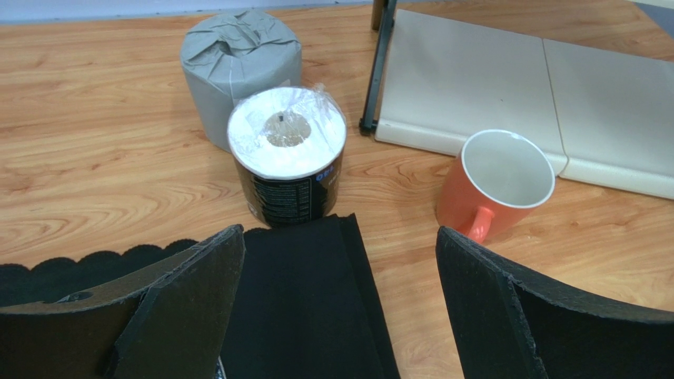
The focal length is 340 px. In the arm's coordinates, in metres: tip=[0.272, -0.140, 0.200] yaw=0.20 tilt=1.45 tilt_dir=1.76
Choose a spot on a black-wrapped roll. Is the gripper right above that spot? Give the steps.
Black-wrapped roll: at (289, 170)
Going straight down, the gripper lands at: (323, 325)
Error right in the image ≈ -0.034 m
Error up in the image ≈ 0.097 m
Image right, in the arm's axes = (cos(yaw), sin(yaw)) = (cos(0.20), sin(0.20)) = (0.980, 0.199)
Image up, in the arm's axes = (-sin(yaw), cos(yaw)) = (-0.199, 0.980)
Move = error right · image right + error up · image up = -0.034 · (0.980, 0.199) + 0.097 · (-0.199, 0.980) = (-0.053, 0.088) m
New position = tip + move = (0.272, -0.140) + (-0.053, 0.088) = (0.219, -0.052) m
Length of the move = √((-0.053)² + 0.088²) = 0.103 m
Lined up (within 0.02 m)? 0.103 ≥ 0.02, so no
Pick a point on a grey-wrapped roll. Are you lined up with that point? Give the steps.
Grey-wrapped roll: at (237, 63)
Going straight down, the gripper lands at: (323, 325)
Error right in the image ≈ -0.091 m
Error up in the image ≈ 0.205 m
Image right, in the arm's axes = (cos(yaw), sin(yaw)) = (cos(0.20), sin(0.20)) = (0.980, 0.199)
Image up, in the arm's axes = (-sin(yaw), cos(yaw)) = (-0.199, 0.980)
Move = error right · image right + error up · image up = -0.091 · (0.980, 0.199) + 0.205 · (-0.199, 0.980) = (-0.130, 0.183) m
New position = tip + move = (0.272, -0.140) + (-0.130, 0.183) = (0.142, 0.043) m
Length of the move = √((-0.130)² + 0.183²) = 0.224 m
Lined up (within 0.02 m)? 0.224 ≥ 0.02, so no
